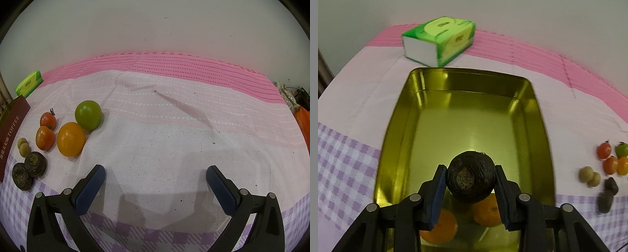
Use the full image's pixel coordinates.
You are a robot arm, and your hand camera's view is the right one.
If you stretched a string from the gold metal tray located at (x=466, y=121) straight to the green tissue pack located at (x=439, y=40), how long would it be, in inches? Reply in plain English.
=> In the real scene, the gold metal tray located at (x=466, y=121) and the green tissue pack located at (x=439, y=40) are separated by 5.8 in, point to point.
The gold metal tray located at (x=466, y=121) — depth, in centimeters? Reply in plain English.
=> Relative to the camera, the gold metal tray located at (x=466, y=121) sits at a depth of 21.1 cm.
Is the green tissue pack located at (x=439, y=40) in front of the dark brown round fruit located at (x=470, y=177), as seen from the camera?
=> Nope.
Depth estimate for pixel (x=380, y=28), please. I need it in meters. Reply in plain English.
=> From the viewpoint of this photo, pixel (x=380, y=28) is 0.393 m away.
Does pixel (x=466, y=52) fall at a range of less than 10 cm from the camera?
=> Nope.
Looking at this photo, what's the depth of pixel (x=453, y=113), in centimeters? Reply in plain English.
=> Pixel (x=453, y=113) is at a depth of 21.5 cm.
